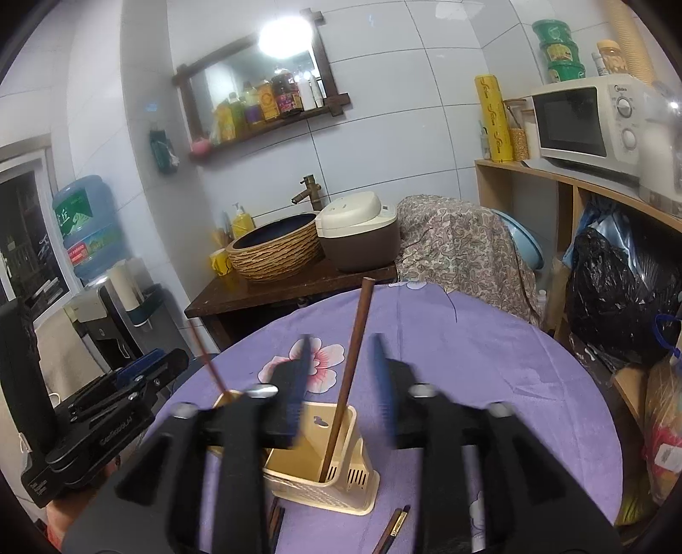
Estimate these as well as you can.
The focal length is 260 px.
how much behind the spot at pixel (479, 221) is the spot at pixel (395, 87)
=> 21.2 centimeters
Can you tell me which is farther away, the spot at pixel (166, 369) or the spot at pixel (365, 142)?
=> the spot at pixel (365, 142)
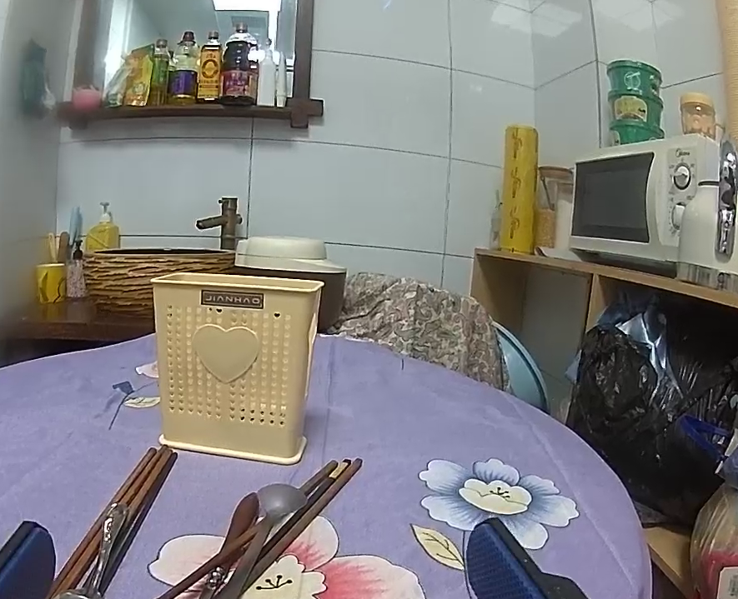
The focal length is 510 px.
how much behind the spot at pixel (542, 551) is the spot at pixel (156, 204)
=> 106.4 centimeters
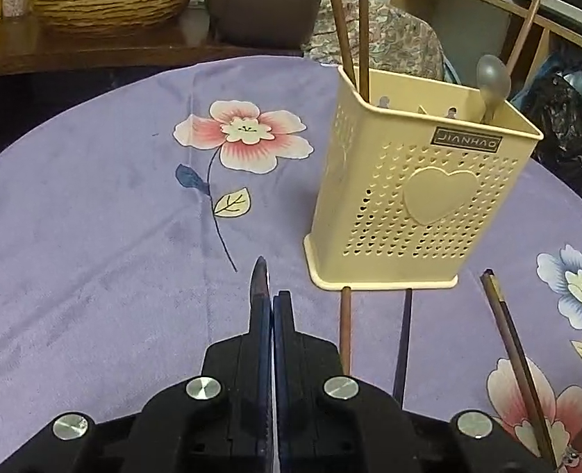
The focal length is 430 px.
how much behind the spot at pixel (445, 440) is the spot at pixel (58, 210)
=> 26.1 centimeters
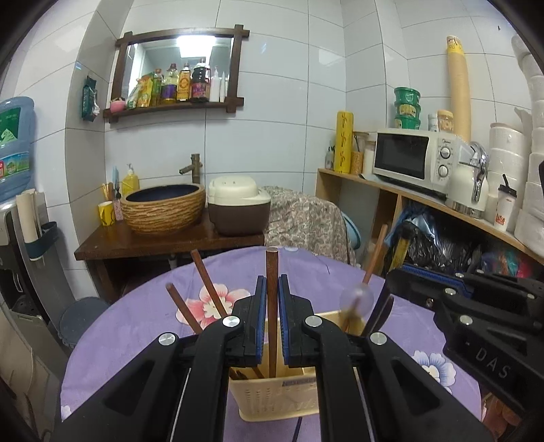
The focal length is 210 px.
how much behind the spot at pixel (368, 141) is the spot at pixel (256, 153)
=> 14.7 centimeters
